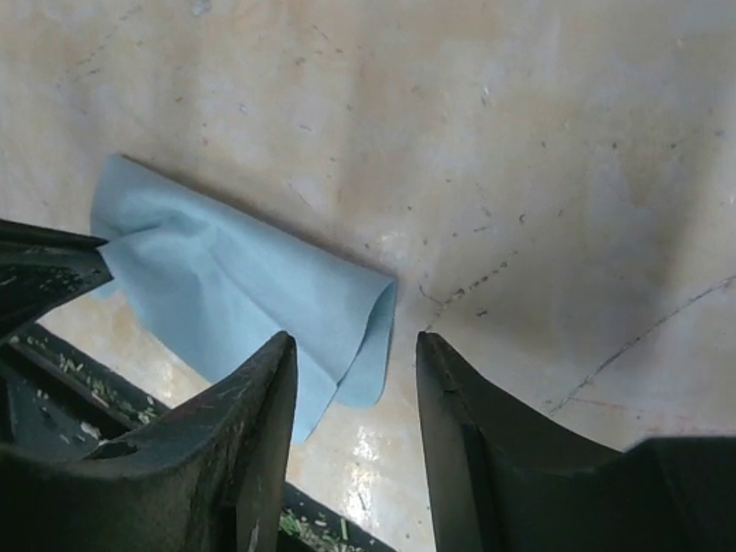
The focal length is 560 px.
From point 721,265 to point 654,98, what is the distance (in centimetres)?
3.9

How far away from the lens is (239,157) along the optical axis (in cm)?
18.9

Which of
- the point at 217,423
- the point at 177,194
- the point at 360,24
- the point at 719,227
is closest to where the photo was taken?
the point at 217,423

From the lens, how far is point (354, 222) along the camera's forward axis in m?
0.168

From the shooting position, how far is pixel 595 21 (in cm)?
12.0

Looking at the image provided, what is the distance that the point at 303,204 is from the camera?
0.584ft

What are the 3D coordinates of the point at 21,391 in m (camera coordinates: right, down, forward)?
(-0.204, 0.068, 0.327)

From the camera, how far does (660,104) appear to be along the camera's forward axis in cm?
11.7

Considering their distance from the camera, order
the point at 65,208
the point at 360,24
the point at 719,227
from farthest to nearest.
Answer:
the point at 65,208 → the point at 360,24 → the point at 719,227

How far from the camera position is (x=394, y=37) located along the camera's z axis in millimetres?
148

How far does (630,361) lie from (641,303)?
15mm

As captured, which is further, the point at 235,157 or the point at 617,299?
the point at 235,157

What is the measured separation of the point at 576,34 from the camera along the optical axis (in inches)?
4.84

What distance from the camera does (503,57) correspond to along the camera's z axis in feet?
0.437

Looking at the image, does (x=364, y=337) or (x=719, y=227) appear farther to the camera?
(x=364, y=337)

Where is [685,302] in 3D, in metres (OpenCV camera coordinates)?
(0.071, 0.006, 0.123)

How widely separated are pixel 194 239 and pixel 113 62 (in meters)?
0.081

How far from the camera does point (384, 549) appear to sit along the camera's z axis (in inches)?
8.41

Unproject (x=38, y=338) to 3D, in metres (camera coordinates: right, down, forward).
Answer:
(-0.191, 0.036, 0.321)

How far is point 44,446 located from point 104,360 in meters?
0.101

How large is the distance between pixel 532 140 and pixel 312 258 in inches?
2.96

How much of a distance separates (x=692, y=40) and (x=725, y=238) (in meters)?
0.042

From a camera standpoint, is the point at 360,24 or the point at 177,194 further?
the point at 177,194
